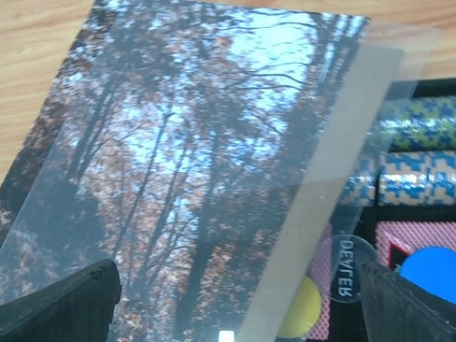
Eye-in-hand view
- Is the blue disc at (435, 268) beyond where the jaws end up after a 31 millimetres advance along their pointing direction?
- Yep
- Right or left: which way to slide the gripper toward the blue disc at (435, 268)?
- Right
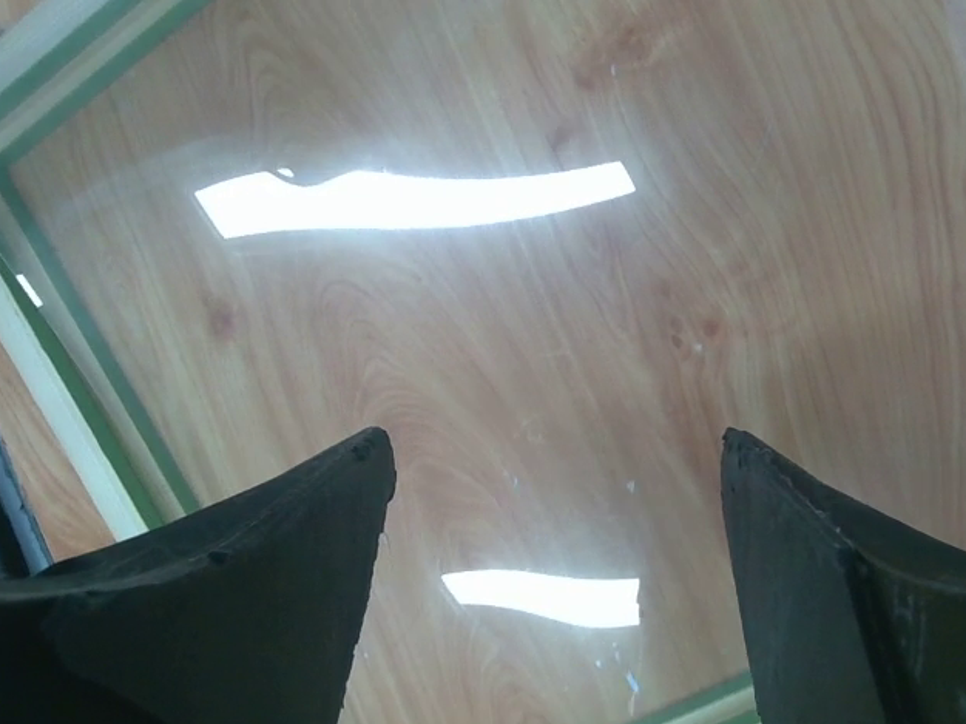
- Is the pane at (547, 232) beyond where the jaws end up after a 41 millimetres advance along their pointing direction?
- Yep
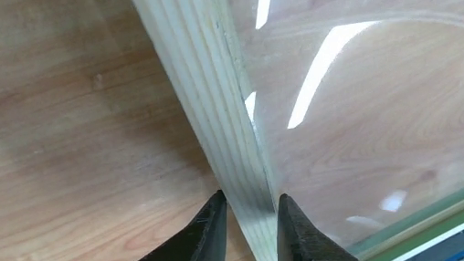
- Is the pane at (437, 46) beyond where the jaws end up after a 70 millimetres advance along their pointing direction?
- Nope
